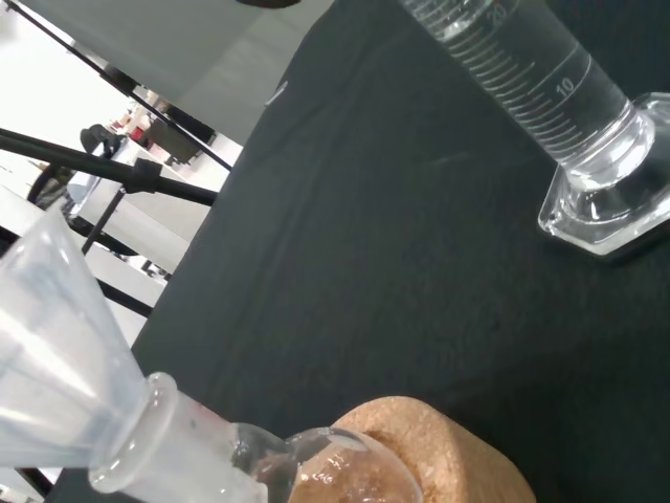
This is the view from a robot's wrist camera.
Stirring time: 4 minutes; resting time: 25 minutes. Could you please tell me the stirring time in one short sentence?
The stirring time is 4 minutes.

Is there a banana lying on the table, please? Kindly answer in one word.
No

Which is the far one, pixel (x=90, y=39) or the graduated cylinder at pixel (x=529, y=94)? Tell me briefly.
Pixel (x=90, y=39) is more distant.

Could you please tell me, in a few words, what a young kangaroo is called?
A joey

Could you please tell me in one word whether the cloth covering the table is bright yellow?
Black

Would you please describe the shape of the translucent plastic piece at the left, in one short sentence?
It is shaped like a cone.

